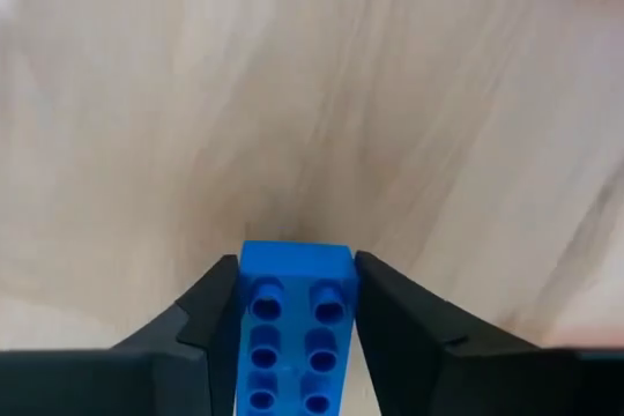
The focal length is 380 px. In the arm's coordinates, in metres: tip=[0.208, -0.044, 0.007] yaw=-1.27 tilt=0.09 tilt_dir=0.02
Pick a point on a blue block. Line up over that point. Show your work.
Blue block: pixel (294, 328)
Spot straight below the gripper: (296, 276)
Error right in the picture ≈ -0.002 m
Error up in the picture ≈ -0.008 m
Picture right, in the arm's axes = (cos(yaw), sin(yaw)) = (cos(-1.27), sin(-1.27)) = (0.296, -0.955)
Picture up, in the arm's axes = (-sin(yaw), cos(yaw)) = (0.955, 0.296)
Move = error right × picture right + error up × picture up = -0.002 × (0.296, -0.955) + (-0.008) × (0.955, 0.296) = (-0.008, 0.000) m
New position = tip + move = (0.208, -0.044) + (-0.008, 0.000) = (0.200, -0.044) m
Length of the move = √((-0.008)² + 0.000²) = 0.008 m
Lined up already (within 0.02 m)? 0.008 < 0.02, so yes
